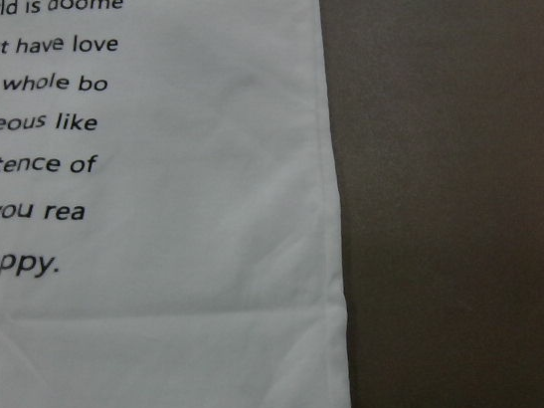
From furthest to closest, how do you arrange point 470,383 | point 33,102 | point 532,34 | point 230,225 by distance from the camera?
point 532,34, point 33,102, point 230,225, point 470,383

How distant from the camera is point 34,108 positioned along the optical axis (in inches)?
8.45

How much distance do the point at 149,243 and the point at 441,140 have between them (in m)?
0.136

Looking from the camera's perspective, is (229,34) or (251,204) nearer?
(251,204)

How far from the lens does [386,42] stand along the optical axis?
0.235 metres

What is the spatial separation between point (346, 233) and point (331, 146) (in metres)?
0.041

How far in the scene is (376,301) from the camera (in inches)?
6.94

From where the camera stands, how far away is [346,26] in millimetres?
240

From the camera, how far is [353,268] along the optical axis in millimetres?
182

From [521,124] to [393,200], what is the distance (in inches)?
2.99

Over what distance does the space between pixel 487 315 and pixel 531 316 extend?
1.7 cm

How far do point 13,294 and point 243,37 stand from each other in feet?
0.512

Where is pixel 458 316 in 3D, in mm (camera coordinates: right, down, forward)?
(71, 43, 173)

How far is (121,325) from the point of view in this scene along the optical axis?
0.172 meters

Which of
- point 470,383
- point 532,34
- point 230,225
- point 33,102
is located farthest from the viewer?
point 532,34

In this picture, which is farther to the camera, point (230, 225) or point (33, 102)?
point (33, 102)

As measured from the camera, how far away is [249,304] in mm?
174

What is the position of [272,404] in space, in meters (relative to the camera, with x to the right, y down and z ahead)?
(0.000, 0.069, 0.159)

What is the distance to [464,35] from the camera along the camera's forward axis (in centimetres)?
23.7

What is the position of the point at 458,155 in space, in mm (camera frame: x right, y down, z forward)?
(84, -22, 205)

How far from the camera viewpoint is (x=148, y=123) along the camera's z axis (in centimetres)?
21.1

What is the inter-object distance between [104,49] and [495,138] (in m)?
0.192

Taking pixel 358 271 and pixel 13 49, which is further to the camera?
pixel 13 49
